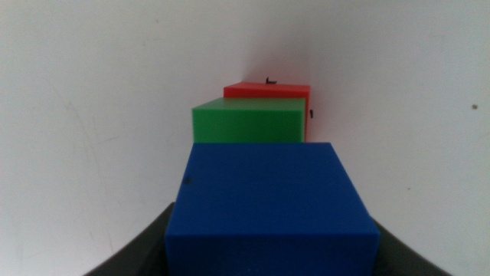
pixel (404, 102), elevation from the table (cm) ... 0.0
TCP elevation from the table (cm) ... 13.0
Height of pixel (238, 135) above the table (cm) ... 9.0
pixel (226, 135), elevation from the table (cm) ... 9.0
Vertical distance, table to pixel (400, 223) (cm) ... 0.0
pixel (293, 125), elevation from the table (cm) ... 8.5
